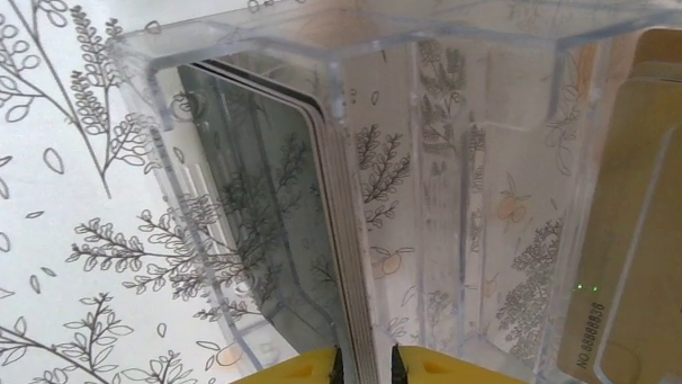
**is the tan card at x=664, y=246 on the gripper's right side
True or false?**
True.

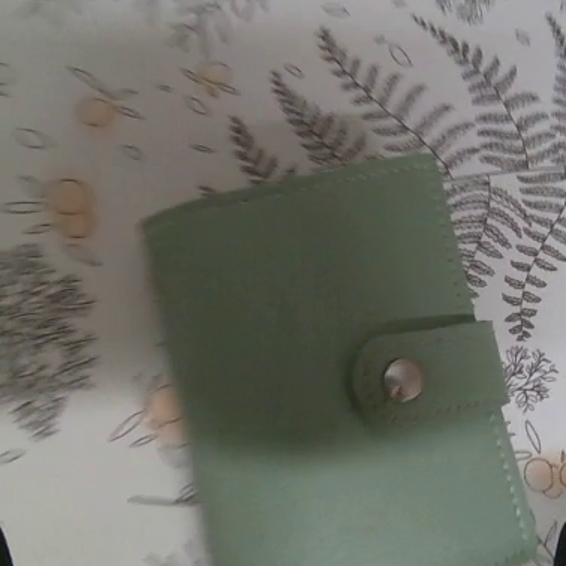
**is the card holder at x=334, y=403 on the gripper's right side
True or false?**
True.

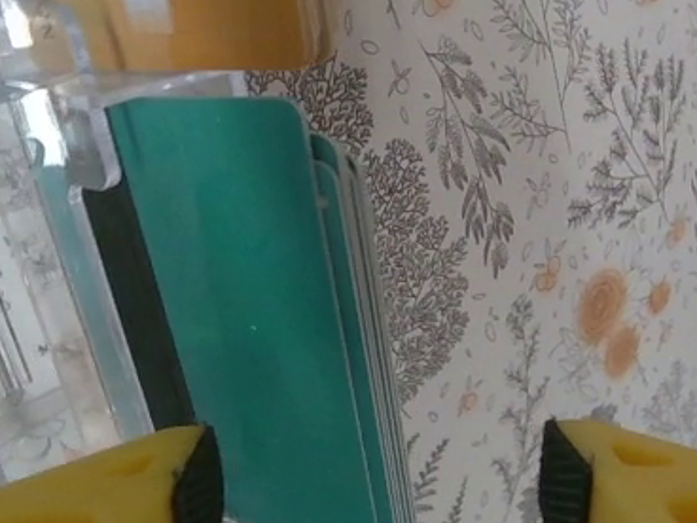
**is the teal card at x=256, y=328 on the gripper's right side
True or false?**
False.

